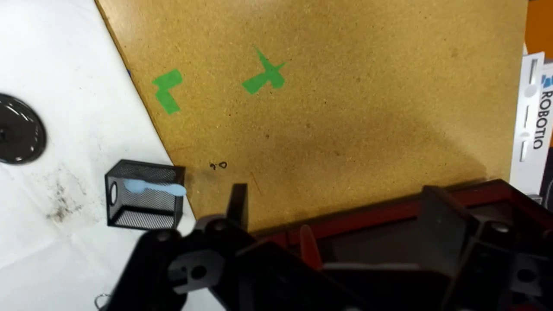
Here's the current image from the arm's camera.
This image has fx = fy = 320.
Distance between the spoon at (157, 186) and the point at (84, 79) please
Give it in metres. Digits only. -> 0.196
From where this photo was taken, how far away is the spoon at (157, 186)? Give it in metres. Digits only. -> 0.508
What distance separates the point at (387, 165) from the camera? Give it in metres. Digits only. -> 0.561
Please report the distance between the lens and the point at (535, 65). Give it in metres. Digits only. -> 0.568
Depth reading at the point at (187, 174)? Give it in metres. Digits only. -> 0.555
Could you work out the distance between the point at (131, 160) and the point at (535, 65)? Give it in metres. Digits only. -> 0.727
whats closer to the camera the point at (304, 219) or the point at (306, 93) -> point at (306, 93)
Depth to the point at (131, 160), please. Give it in metres. Digits only. -> 0.537
